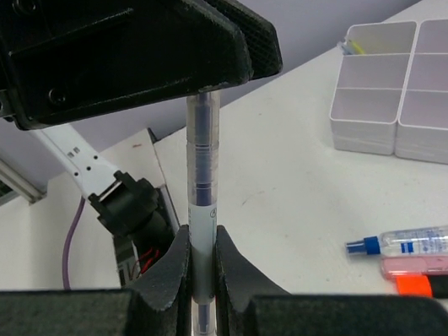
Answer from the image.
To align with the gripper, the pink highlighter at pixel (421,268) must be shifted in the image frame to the left.
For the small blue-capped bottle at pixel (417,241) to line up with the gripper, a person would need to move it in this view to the left.
